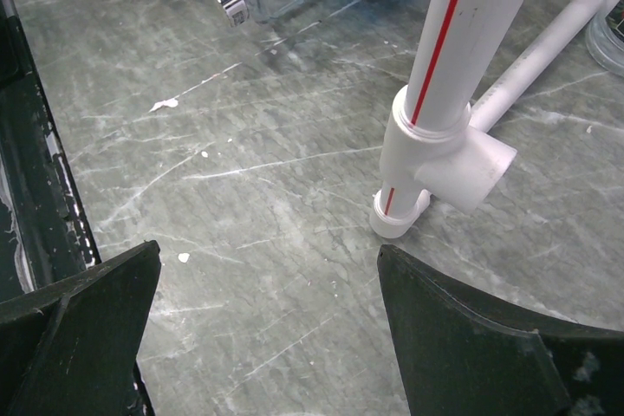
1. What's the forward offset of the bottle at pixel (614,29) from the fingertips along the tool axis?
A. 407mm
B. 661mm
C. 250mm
C. 250mm
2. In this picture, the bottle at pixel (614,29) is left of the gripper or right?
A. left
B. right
B. right
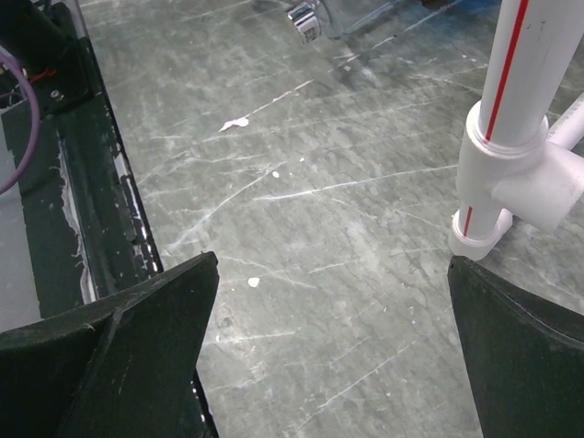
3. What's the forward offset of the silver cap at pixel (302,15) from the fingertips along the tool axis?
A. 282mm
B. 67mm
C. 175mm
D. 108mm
A. 282mm
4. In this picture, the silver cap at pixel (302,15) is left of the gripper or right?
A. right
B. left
B. left
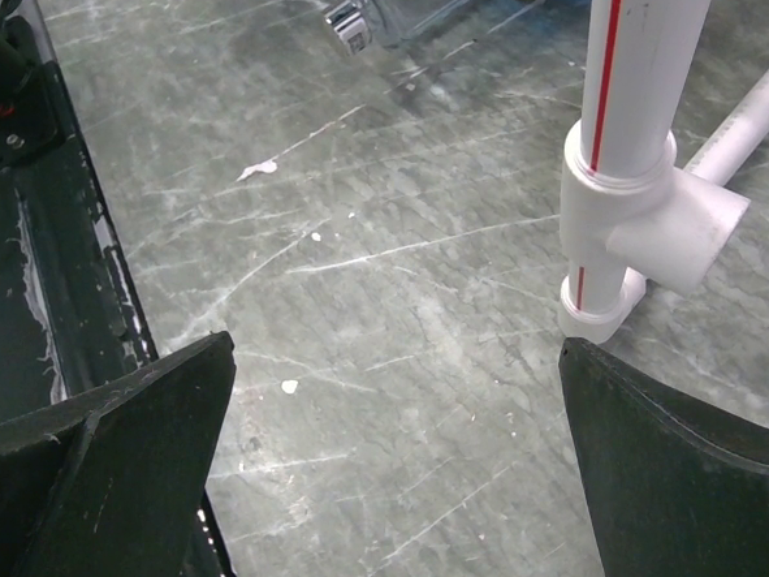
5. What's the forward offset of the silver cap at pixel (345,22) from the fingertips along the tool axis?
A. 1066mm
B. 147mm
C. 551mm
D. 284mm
D. 284mm
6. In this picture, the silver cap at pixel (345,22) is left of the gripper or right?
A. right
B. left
B. left
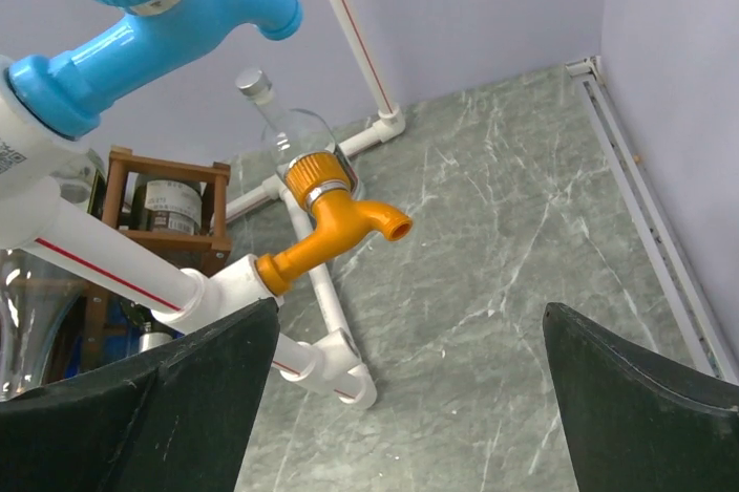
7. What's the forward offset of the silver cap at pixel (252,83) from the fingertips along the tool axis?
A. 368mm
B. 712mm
A. 368mm
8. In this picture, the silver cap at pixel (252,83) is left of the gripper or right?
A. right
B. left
B. left
